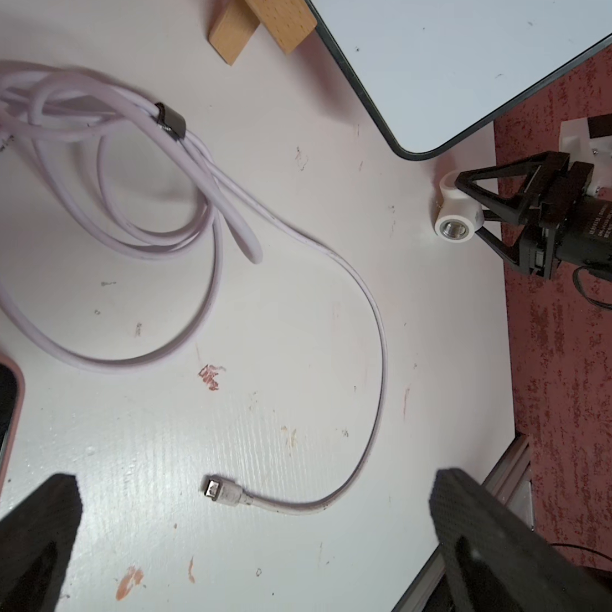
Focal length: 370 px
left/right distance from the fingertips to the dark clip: left by 39 mm
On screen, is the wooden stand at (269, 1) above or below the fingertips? above
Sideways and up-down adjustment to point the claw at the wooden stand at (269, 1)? right by 6 mm, up by 117 mm
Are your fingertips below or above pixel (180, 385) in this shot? below
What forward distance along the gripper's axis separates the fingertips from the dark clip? about 123 mm
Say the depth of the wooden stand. about 176 mm
